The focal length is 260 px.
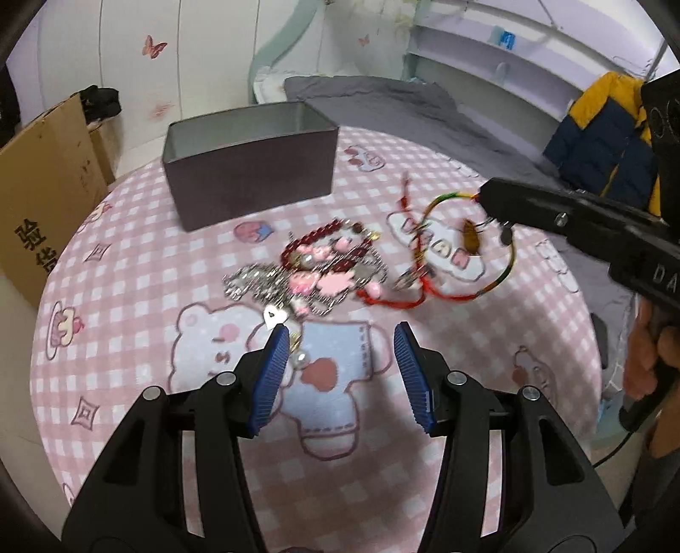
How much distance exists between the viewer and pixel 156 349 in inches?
4.98

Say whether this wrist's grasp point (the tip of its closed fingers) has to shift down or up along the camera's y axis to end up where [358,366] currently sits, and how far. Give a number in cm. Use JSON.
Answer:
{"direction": "down", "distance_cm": 2.5}

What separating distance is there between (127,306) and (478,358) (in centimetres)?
24.6

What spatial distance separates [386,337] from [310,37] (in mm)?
1578

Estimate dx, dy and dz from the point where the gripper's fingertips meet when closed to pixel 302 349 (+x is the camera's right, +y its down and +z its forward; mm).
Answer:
(-22, 15, 14)

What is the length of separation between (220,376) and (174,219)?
0.592ft

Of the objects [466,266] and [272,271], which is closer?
[272,271]

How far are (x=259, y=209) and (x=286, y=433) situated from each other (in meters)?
0.173

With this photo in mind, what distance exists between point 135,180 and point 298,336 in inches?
10.73

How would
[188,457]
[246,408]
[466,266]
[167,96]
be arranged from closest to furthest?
[246,408] → [188,457] → [466,266] → [167,96]

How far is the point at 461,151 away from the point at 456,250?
2.784 ft

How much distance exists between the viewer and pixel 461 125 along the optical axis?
107.9 centimetres

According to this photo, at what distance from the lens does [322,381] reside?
134 millimetres

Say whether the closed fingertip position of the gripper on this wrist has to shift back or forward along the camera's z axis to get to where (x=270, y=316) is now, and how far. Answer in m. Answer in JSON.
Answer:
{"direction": "forward", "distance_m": 0.025}

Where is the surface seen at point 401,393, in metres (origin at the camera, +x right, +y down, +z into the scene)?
(0.034, 0.074, 0.134)

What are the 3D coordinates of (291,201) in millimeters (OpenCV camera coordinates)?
(-44, -54, 226)

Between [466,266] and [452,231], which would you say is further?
[452,231]

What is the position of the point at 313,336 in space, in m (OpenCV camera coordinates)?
(-0.017, 0.043, 0.151)

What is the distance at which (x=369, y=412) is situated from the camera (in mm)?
125

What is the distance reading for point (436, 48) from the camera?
1.261 meters

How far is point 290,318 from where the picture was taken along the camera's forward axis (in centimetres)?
15.7

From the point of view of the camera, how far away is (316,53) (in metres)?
1.147

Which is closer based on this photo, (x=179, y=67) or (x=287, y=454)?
(x=287, y=454)

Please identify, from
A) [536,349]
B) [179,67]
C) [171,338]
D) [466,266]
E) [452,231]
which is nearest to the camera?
[171,338]

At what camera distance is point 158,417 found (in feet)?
0.170

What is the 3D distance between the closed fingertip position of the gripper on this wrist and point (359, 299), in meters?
0.045

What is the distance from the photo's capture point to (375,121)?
925mm
